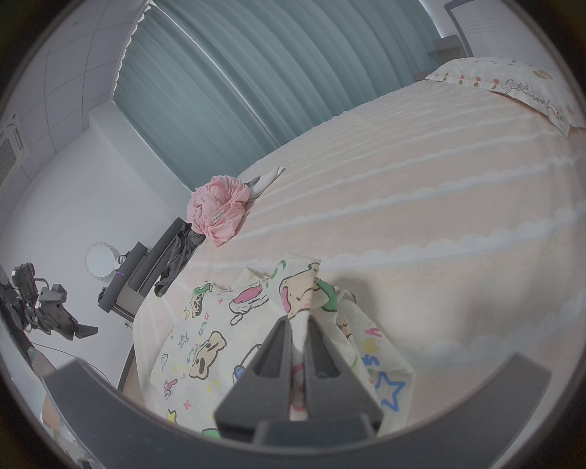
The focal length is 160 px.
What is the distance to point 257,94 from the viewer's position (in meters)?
1.051

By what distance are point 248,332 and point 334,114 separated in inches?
57.20

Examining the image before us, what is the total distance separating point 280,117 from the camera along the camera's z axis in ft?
3.864

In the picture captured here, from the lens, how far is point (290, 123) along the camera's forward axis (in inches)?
47.32

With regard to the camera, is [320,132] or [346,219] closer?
[346,219]

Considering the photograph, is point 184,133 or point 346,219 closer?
point 346,219

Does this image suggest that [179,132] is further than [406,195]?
Yes

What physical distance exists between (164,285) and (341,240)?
63.2cm

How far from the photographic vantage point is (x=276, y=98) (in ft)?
3.459

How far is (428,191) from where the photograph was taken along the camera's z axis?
0.135m

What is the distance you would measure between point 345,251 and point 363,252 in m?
0.019

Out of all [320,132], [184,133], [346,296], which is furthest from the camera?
[184,133]

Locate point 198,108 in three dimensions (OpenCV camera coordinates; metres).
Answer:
(-0.968, -1.299, 1.203)

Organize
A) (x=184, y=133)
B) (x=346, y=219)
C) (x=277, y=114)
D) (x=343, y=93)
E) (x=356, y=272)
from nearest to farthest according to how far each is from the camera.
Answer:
(x=356, y=272) → (x=346, y=219) → (x=343, y=93) → (x=277, y=114) → (x=184, y=133)

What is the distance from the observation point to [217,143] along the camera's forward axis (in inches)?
58.86

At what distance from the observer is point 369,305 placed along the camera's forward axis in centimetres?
10.9

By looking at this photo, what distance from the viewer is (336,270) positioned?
149 millimetres

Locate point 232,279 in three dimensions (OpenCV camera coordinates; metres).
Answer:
(-0.099, 0.074, 0.248)

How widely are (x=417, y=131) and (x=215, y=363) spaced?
44.4cm

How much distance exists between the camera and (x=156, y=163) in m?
1.762

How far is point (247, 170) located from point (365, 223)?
129.7 cm

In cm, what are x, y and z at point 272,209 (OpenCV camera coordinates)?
(-4.3, -5.6, 34.4)

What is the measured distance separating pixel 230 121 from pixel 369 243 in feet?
5.690
